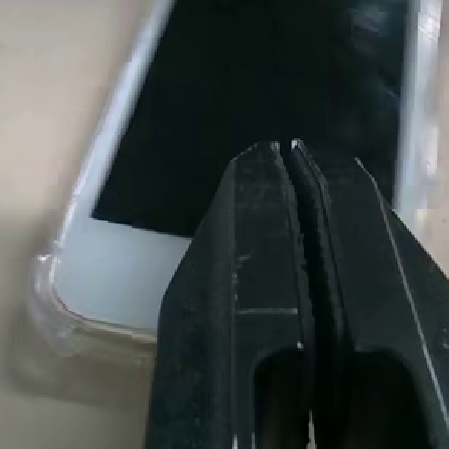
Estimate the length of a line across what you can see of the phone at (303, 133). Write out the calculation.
Physical size: about 6.2 cm
Opposite edges: (129, 61), (427, 185)
Apparent size = sqrt((427 - 129)^2 + (185 - 61)^2) = 323 px
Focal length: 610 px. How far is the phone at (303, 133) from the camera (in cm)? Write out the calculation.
Distance from the camera = focal length * physical size / apparent size = 610 * 6.2 / 323 = 11.7 cm
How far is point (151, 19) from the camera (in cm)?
12.9
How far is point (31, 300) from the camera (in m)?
0.101
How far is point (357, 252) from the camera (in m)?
0.066
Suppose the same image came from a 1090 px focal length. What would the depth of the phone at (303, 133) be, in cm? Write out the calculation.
Distance from the camera = focal length * physical size / apparent size = 1090 * 6.2 / 323 = 20.9 cm
